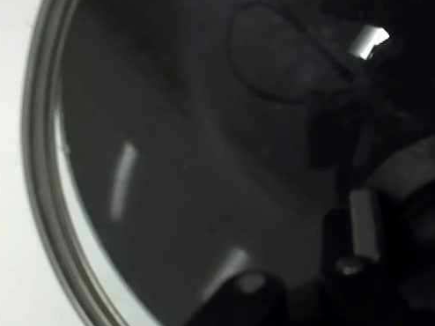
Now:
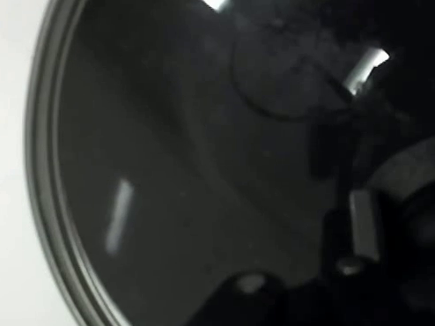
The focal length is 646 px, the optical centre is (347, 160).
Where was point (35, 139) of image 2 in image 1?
[41, 80]
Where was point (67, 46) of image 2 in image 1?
out of view
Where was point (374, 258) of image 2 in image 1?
on the gripper
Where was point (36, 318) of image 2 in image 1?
[26, 306]
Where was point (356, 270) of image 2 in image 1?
on the gripper
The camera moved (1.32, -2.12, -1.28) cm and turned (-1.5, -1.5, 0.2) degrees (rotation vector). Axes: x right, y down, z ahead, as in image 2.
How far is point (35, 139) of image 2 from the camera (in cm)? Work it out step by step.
In image 1: (41, 80)
Lens distortion: small
Without the rotation = (41, 80) rotated by (1.5, 1.5, -0.2) degrees = (60, 65)
Parallax in y = 65 - 139 = -74 px
Pixels from centre = 65 - 160 = -95 px
Depth = (focal length · move down - pixels from centre · move ahead) / parallax = (646 · (-2.12) - (-95) · (-1.28)) / (-74) = (-1369.52 - 121.6) / (-74) = -1491.12 / (-74) = 20.2 cm
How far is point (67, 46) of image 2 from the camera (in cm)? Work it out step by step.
In image 1: out of view, so can't triangulate
Depth ≈ 19.6 cm
